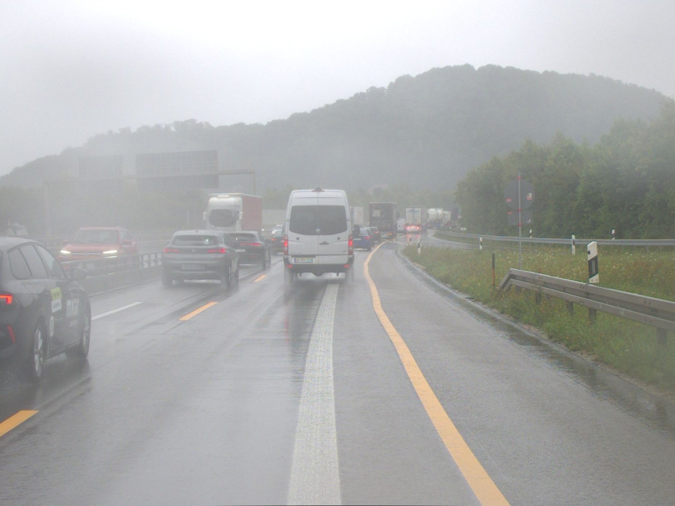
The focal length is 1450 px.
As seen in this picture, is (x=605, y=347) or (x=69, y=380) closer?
(x=69, y=380)

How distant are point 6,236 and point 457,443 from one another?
4.89 metres

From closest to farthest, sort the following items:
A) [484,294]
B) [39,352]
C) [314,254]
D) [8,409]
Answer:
[8,409] → [39,352] → [484,294] → [314,254]

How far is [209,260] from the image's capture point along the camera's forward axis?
123 feet

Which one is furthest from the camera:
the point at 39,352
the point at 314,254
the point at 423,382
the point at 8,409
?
the point at 314,254

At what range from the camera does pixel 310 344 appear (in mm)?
39311

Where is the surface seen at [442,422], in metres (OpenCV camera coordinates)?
(0.83, 1.32, 11.39)

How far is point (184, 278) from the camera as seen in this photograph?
3757 centimetres

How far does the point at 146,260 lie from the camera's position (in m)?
39.3

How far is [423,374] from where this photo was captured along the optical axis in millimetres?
15300

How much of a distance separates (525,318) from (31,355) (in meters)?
13.4

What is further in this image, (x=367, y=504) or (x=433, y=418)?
(x=433, y=418)

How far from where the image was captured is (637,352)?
16567 millimetres

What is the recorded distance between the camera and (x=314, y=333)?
39337mm

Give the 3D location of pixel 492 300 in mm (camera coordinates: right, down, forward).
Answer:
(3354, 1013, 31262)

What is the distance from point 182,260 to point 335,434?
2709 cm

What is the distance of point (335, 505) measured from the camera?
26.1ft

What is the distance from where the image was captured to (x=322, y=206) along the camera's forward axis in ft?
130

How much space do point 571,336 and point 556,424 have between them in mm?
8436

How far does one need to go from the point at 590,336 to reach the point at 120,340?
8.00 m

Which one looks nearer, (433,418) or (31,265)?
(433,418)

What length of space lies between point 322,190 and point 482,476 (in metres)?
30.7

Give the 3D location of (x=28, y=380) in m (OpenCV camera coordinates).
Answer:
(-2.75, 1.13, 12.86)
